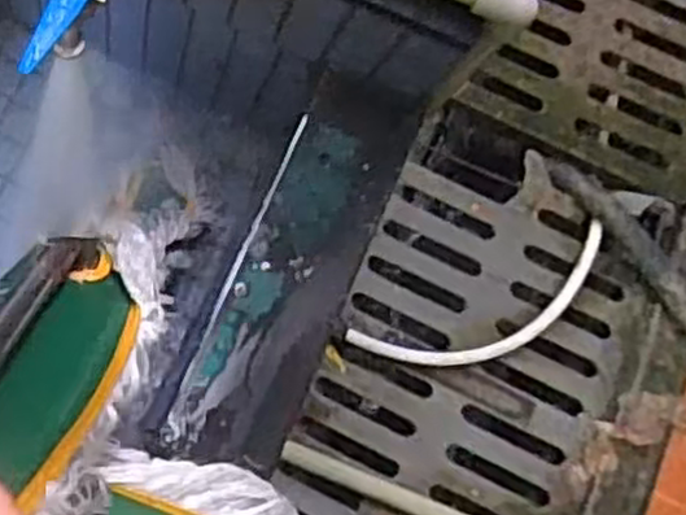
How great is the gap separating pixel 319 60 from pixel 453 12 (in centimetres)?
17.0

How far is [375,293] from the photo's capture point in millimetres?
1269

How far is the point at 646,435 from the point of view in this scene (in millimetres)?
1313

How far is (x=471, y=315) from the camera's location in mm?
1290

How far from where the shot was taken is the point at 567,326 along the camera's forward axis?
4.299 feet

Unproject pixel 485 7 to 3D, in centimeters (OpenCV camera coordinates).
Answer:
(10.9, -20.7, 79.2)

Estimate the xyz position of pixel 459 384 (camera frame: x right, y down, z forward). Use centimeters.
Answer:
(13.1, 15.6, 127.6)

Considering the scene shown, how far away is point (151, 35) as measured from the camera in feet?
3.399

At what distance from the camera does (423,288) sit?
128.7 centimetres

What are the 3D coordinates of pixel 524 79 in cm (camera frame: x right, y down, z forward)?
(22.7, -24.3, 132.5)

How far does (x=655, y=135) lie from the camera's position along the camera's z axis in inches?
55.25

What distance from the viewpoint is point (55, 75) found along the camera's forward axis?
3.750ft

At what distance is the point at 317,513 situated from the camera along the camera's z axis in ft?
3.946

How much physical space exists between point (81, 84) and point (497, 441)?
697 millimetres
